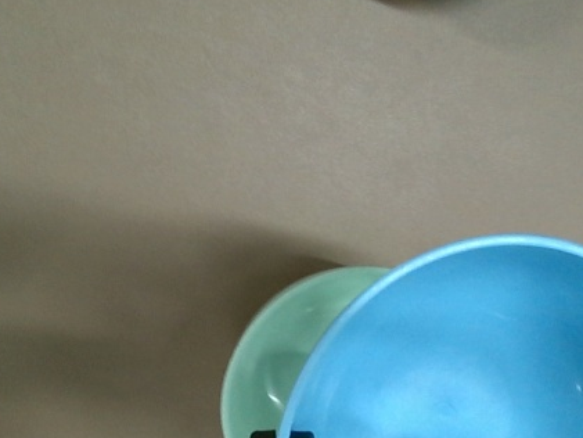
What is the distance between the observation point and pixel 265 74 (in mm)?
286

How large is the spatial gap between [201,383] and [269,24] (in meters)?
0.197

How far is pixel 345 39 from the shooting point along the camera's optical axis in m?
0.292

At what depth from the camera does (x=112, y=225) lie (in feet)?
0.922

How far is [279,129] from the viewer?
0.291 meters

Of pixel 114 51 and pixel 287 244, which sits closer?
pixel 114 51

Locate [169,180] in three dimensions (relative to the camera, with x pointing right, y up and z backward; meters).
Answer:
(-0.063, 0.019, -0.284)

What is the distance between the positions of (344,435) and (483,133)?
0.208 metres

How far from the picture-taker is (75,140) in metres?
0.273

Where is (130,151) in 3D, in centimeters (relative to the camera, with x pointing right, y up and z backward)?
(-8.1, 3.4, -27.8)

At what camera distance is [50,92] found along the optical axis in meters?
0.268

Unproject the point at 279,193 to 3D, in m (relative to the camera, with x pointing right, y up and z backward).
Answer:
(-0.007, 0.014, -0.295)

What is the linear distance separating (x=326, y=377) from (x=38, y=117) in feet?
0.638

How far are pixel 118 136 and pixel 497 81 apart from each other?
0.697 feet

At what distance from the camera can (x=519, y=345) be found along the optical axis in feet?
0.583

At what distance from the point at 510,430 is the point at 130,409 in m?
0.203

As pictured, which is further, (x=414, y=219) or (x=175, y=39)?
(x=414, y=219)

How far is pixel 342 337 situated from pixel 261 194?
0.140m

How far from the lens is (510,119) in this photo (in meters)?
0.315

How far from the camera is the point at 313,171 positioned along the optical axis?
0.297 m

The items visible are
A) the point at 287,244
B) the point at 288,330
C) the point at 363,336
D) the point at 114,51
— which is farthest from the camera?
the point at 287,244

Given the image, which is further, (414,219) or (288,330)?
(414,219)

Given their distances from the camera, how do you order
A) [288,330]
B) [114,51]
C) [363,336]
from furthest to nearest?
[114,51] > [288,330] > [363,336]
